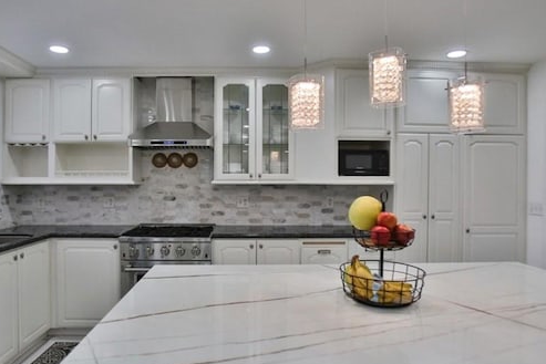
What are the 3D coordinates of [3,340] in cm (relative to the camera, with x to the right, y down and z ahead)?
(-185, 109, 224)

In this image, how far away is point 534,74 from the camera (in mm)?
3191

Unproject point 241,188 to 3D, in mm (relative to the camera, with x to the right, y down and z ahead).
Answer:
(-322, 75, 3509)

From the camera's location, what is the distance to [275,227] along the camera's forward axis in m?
3.38

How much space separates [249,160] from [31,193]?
2.25 meters

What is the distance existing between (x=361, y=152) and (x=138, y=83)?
227cm

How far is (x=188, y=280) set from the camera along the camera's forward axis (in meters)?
1.53

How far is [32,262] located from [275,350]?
8.50 ft

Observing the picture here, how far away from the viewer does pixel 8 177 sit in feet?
10.4

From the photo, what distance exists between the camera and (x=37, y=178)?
10.5 feet

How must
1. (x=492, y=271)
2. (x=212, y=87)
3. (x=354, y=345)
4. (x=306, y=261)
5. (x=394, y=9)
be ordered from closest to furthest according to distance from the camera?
(x=354, y=345)
(x=492, y=271)
(x=394, y=9)
(x=306, y=261)
(x=212, y=87)

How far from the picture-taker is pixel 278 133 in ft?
10.7

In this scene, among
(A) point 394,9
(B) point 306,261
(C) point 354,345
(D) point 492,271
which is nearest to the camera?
(C) point 354,345

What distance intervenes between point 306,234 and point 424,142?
4.46 ft

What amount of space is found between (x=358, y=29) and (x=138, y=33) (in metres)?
1.59

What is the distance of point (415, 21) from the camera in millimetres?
2432

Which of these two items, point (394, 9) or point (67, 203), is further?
point (67, 203)

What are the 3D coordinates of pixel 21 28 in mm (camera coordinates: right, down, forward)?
(-1766, -1074, 2414)

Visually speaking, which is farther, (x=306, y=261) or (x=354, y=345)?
(x=306, y=261)

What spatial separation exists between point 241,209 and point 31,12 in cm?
225

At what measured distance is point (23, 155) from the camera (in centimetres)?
339

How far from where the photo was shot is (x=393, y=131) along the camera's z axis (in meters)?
3.17
